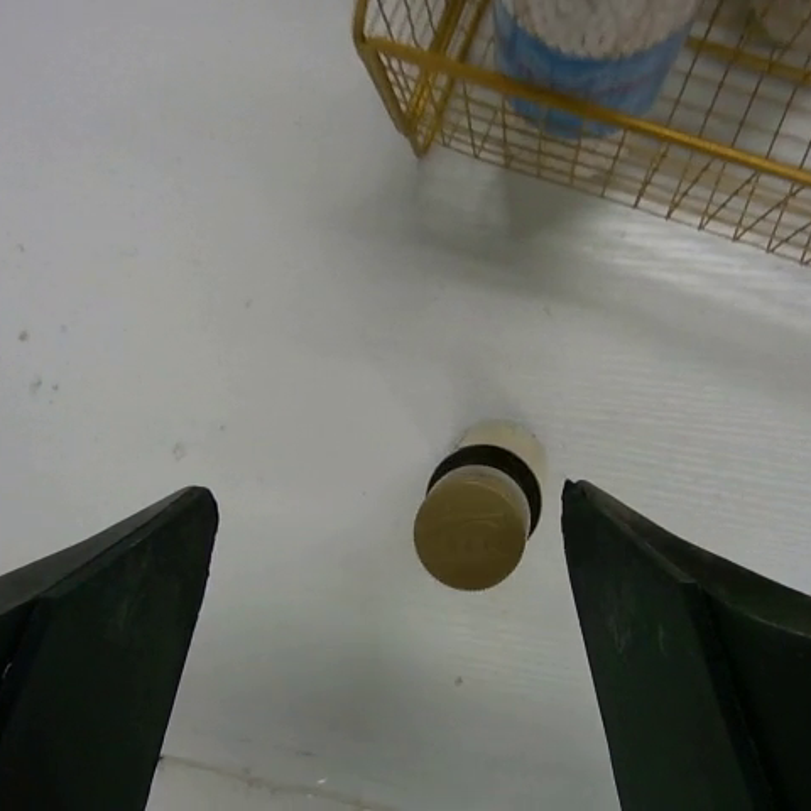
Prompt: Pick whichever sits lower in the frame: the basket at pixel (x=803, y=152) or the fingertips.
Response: The fingertips.

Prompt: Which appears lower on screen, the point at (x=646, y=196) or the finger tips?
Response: The finger tips.

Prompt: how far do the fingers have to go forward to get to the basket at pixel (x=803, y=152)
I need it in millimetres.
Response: Approximately 183 mm.

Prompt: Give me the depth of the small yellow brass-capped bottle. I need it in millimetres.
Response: Approximately 161 mm.

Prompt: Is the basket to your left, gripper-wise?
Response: No.

